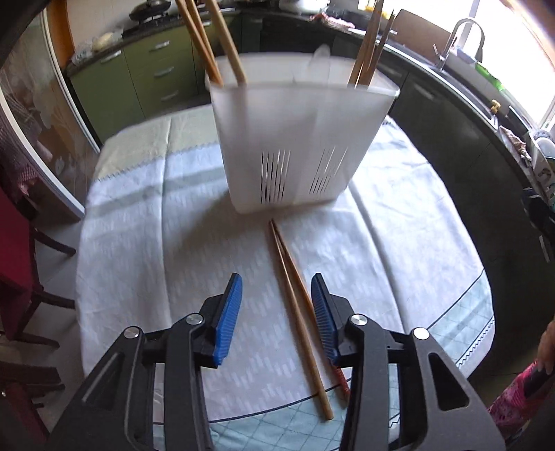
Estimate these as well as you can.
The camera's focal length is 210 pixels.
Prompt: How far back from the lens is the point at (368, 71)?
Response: Close to 14.1 centimetres.

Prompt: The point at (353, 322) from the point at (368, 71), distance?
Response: Best guess: 19.8 centimetres.

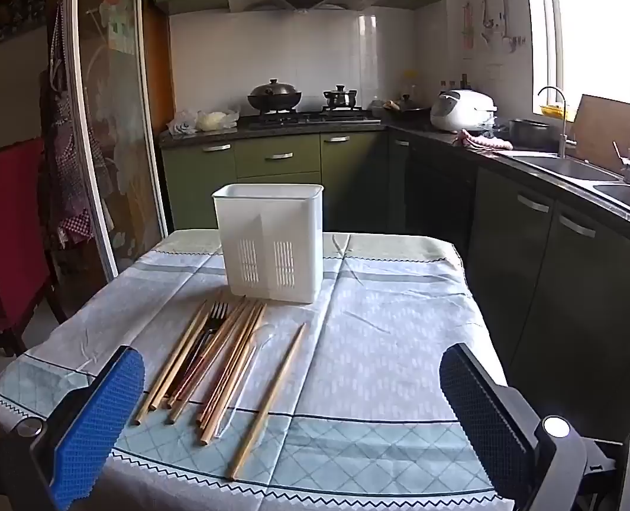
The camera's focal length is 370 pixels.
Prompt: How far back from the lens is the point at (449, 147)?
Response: Close to 134.4 centimetres.

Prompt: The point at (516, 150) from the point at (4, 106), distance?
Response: Best guess: 336.3 centimetres.

